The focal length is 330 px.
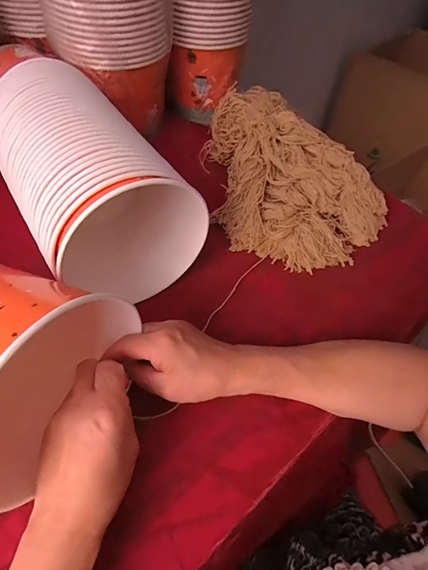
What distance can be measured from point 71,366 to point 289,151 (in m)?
0.406

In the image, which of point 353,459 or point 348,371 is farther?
point 353,459

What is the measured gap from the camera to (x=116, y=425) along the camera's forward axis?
9.55 inches

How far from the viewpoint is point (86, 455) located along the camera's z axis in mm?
232

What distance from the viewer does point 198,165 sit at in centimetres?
55.8

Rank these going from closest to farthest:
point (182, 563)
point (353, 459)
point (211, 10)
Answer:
point (182, 563) < point (211, 10) < point (353, 459)

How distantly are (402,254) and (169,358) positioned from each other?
0.366 m

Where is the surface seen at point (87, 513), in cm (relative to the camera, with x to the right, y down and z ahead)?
(-8.5, 15.4, 22.1)

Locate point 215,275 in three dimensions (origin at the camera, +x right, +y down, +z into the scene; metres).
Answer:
(0.002, -0.012, 0.417)

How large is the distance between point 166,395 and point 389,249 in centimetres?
36.8

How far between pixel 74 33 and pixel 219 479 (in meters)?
0.555

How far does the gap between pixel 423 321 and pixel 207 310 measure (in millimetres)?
280

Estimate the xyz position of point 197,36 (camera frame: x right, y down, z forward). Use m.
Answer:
(-0.027, -0.398, 0.524)

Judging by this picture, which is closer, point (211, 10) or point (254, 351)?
point (254, 351)

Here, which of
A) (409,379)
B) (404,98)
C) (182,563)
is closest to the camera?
(182,563)

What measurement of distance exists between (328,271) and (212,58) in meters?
0.411

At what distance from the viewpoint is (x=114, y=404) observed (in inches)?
9.77

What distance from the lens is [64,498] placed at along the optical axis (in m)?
0.224

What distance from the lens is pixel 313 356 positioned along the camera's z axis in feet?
1.034

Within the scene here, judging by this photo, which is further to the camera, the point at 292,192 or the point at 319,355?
the point at 292,192

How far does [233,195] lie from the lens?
471mm

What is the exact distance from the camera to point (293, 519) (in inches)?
16.93

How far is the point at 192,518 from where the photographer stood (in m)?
0.279
